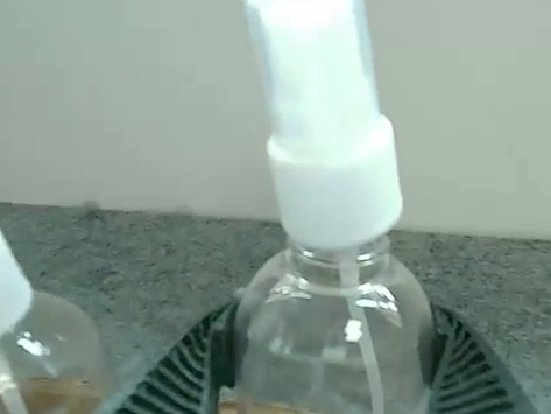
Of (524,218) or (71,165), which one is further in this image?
(71,165)

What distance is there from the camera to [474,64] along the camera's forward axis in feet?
0.79

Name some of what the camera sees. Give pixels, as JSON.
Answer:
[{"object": "held bottle", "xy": [327, 226]}]

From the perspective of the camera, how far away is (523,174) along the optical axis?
0.26 meters

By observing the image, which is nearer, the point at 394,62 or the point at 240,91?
the point at 394,62

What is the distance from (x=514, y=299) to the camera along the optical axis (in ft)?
0.78

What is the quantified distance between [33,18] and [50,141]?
0.07m

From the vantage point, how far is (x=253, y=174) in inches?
12.16

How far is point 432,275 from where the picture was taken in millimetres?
259

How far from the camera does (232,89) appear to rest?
284 millimetres

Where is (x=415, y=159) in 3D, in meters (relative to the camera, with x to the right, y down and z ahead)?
(0.075, -0.026, 0.275)

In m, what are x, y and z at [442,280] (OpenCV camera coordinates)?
(0.083, 0.037, 0.255)

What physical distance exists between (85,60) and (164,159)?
6.7cm

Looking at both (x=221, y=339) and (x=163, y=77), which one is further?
(x=163, y=77)

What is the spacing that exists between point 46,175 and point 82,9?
116mm

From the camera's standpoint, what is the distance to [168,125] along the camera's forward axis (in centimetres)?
30.7

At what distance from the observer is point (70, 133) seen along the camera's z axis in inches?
12.90

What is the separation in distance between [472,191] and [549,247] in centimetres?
4.9
